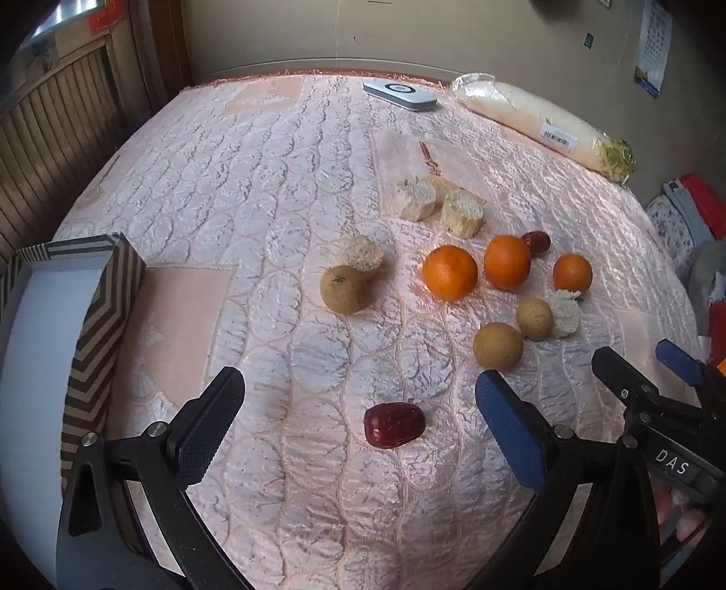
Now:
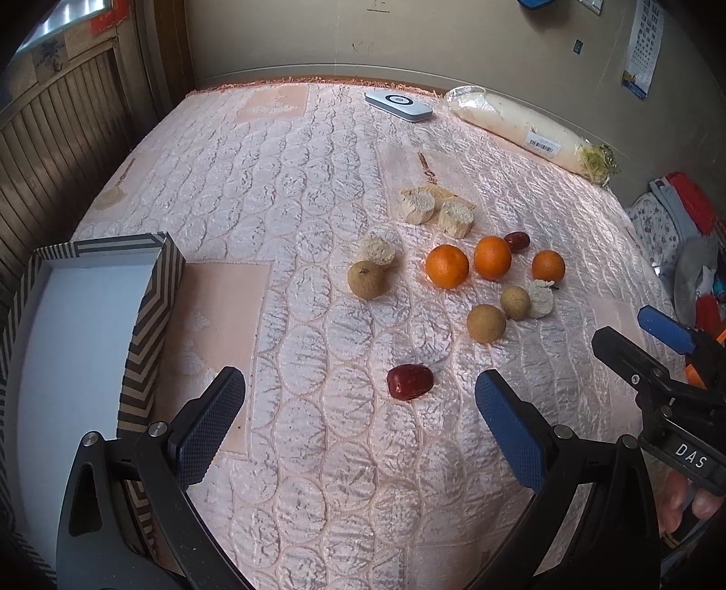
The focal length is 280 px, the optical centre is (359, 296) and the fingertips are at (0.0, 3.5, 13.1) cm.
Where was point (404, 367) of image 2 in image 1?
[386, 407]
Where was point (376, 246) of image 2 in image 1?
[359, 247]
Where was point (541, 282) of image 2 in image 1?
[565, 293]
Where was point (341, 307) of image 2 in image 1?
[311, 325]
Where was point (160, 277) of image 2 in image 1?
[111, 283]
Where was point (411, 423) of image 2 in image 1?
[394, 474]
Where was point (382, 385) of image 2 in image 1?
[358, 426]
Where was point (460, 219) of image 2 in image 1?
[467, 215]
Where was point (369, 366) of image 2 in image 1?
[343, 402]
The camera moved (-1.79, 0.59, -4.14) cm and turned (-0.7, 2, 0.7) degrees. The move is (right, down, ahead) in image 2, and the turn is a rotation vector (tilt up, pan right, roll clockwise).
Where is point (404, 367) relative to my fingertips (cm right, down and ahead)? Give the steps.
In image 1: (386, 407)
Lens distortion: too large to triangulate
Depth ~ 15.6 cm
Right of the camera ~ 2.6 cm
Down from the camera ~ 4.1 cm
Offset = (right, down, depth) - fingertips = (2.6, 4.1, 15.6) - (0.0, 3.5, 13.1) = (2.6, 0.6, 2.5) cm
If I closed now, would that point be between the fingertips? no
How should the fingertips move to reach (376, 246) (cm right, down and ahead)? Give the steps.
In image 1: (359, 247)
Lens distortion: small
Corrected for the turn = (359, 247) rotated by (0.7, -2, -0.7) degrees = (349, 243)
Parallax in x = 349 - 376 = -27 px
Pixels from centre = 349 - 359 = -10 px
Depth = (focal length * move right - pixels from centre * move ahead) / parallax = (280 * (-1.79) - (-10) * (-4.14)) / (-27) = (-501.2 - 41.4) / (-27) = -542.6 / (-27) = 20.1 cm
Right of the camera = (x - centre x) * depth / focal length = (376 - 359) * 20.1 / 280 = 1.2 cm
Down from the camera = (y - centre y) * depth / focal length = (246 - 296) * 20.1 / 280 = -3.6 cm
Offset = (right, down, depth) - fingertips = (1.2, -3.6, 20.1) - (0.0, 3.5, 13.1) = (1.2, -7.1, 7.0) cm
If I closed now, would that point be between the fingertips? no
